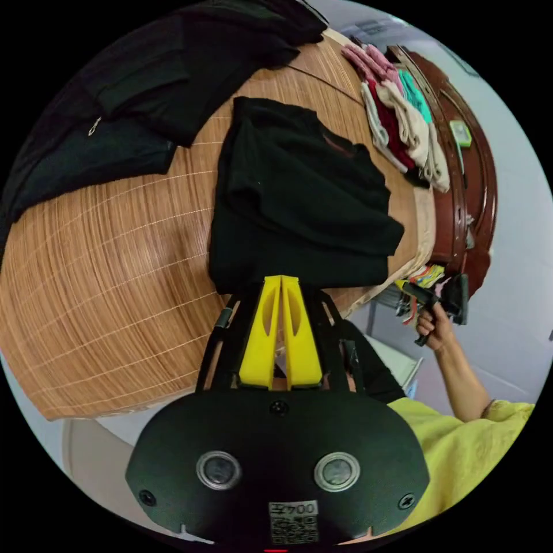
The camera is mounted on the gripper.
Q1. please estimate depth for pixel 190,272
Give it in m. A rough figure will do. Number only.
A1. 0.19

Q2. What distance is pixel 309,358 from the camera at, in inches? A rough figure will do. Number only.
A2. 3

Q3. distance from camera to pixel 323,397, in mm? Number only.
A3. 49

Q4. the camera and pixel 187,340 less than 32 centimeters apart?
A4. yes

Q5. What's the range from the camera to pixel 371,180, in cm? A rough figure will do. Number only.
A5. 31

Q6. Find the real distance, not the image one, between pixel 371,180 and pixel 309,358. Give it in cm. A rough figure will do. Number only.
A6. 43

